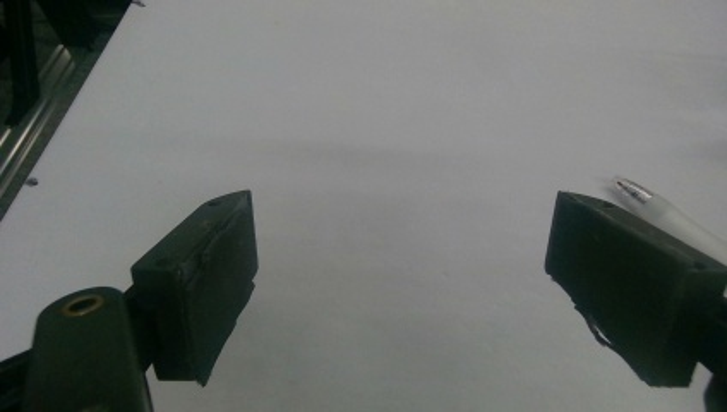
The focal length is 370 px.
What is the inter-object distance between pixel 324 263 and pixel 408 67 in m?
0.13

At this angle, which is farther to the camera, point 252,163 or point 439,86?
point 439,86

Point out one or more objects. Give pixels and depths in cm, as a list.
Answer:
- pen (640, 194): 17.4 cm

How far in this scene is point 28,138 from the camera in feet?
2.82

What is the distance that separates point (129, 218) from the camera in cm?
13.7

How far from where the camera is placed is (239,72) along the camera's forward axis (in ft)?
0.62

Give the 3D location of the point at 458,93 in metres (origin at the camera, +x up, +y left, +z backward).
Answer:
(0.061, -0.051, -0.201)

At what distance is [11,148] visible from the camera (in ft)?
2.76

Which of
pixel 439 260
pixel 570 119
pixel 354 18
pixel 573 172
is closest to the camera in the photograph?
pixel 439 260

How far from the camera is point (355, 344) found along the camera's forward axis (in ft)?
0.40

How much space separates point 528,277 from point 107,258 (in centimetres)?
15.4

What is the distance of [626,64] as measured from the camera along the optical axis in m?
0.24

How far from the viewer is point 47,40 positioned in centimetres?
103.8

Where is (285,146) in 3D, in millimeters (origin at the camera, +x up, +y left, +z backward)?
(26, 35, -165)

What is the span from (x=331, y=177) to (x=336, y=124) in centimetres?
3.2

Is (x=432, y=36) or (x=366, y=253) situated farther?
(x=432, y=36)

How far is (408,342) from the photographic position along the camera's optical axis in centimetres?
12.4

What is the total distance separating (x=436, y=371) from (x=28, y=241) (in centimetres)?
14.6
